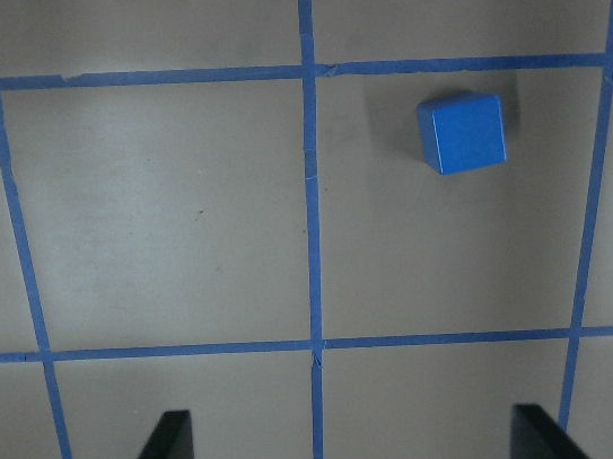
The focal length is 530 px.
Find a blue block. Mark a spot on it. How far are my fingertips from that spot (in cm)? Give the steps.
Where the fingertips would meet: pixel (347, 418), depth ≈ 16.0 cm
Blue block: pixel (461, 128), depth ≈ 37.4 cm
Forward = object depth - fingertip depth = 37.4 - 16.0 = 21.4 cm
Right of the fingertips ≈ 9.6 cm
Down from the fingertips ≈ -13.0 cm
Total distance = √(forward² + right² + down²) = √(21.4² + 9.6² + (-13.0)²) = 26.8 cm
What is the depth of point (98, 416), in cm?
49.6
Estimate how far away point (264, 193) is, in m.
0.436
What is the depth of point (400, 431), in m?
0.508
